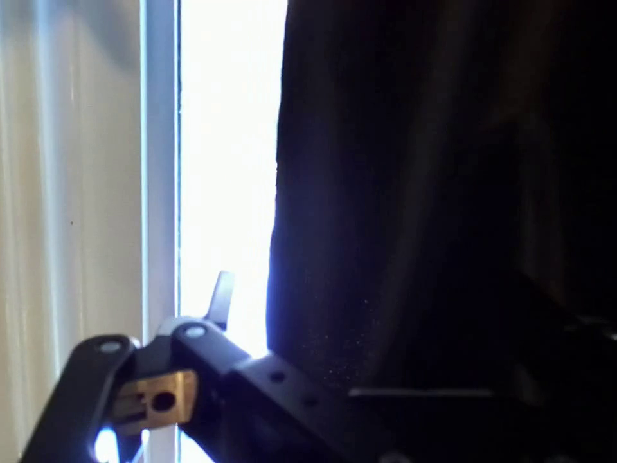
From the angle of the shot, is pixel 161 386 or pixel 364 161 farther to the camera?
pixel 364 161

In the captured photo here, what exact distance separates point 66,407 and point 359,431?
54mm

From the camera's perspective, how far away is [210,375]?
0.098 meters

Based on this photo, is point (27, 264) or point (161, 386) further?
point (27, 264)

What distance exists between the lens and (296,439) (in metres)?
0.078

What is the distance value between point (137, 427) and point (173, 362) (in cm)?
1.8

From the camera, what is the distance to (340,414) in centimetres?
8.0

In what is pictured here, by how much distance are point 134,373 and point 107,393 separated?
0.015 metres

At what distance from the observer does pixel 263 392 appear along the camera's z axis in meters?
0.086

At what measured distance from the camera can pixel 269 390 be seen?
0.283 feet

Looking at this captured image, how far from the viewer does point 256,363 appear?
0.095 metres

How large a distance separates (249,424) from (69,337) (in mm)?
169

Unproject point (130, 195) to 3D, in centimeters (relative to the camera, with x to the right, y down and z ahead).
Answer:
(-8.7, -1.8, 22.6)

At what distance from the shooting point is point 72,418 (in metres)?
0.083

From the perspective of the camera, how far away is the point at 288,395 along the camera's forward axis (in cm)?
8.6

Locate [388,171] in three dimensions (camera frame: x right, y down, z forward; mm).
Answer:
(40, -31, 244)

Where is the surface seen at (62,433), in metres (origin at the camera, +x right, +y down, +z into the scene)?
(-0.043, 0.035, 0.079)

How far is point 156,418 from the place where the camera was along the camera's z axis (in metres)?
0.113

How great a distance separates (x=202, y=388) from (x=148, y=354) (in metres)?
0.016
